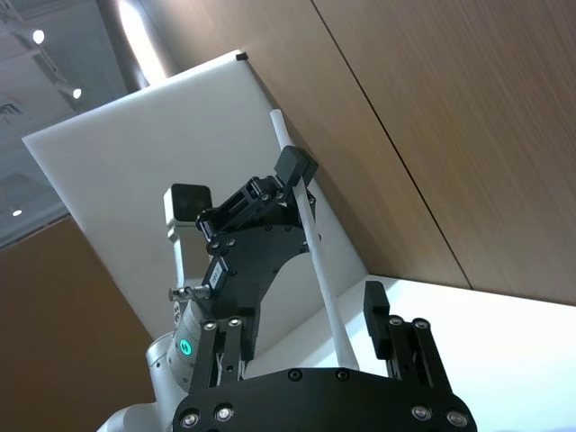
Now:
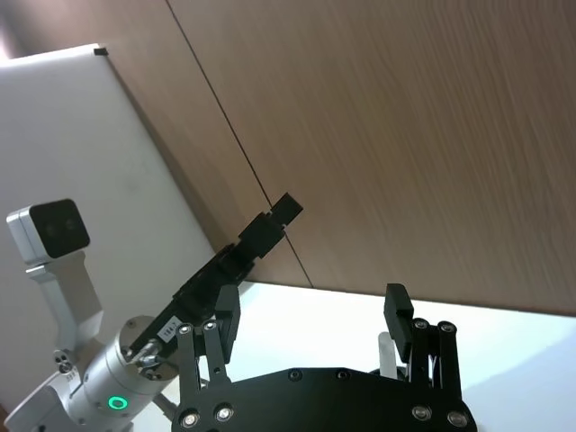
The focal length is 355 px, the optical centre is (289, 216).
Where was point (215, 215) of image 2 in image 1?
[355, 209]
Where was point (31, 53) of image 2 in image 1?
[183, 69]
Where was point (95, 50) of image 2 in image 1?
[237, 56]
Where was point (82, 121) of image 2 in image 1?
[229, 125]
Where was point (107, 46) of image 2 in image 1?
[247, 50]
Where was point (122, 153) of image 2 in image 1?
[264, 152]
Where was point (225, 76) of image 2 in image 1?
[371, 61]
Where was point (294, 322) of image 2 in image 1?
[454, 329]
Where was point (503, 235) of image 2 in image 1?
out of view
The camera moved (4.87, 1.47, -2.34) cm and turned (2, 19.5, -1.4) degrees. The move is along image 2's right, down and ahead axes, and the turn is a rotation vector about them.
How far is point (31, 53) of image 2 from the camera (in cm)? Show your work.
In image 1: (183, 69)
Lens distortion: small
With the camera's turn undone = (183, 69) rotated by (-2, -19.5, 1.4) degrees = (38, 54)
Shift in x = 38 - 31 = 7 px, too small to triangulate
Depth ≈ 122.1 cm
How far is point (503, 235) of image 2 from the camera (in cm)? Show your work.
In image 1: out of view, so can't triangulate
Depth ≈ 39.0 cm
